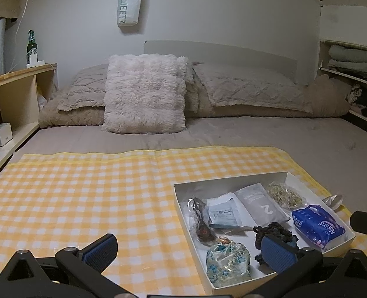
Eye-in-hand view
The depth of the point at (251,44) is 1363 mm.
The blue tissue pack seen at (318,228) is at a depth of 327 mm.
From the camera's viewpoint, the farther of the floral pouch seen at (228,260) and the grey sachet seen at (261,205) is the grey sachet.
The distance from the camera to the green bottle seen at (31,43) is 980 mm.
The point at (268,26) sits 1321 mm from the camera.
The segment joining the green bottle seen at (31,43) and the floral pouch seen at (228,260) has a length of 1471 mm.
The point at (87,92) has a depth from the camera of 938 mm.
From the lens, the yellow checked cloth seen at (88,194) is about 500 mm away.
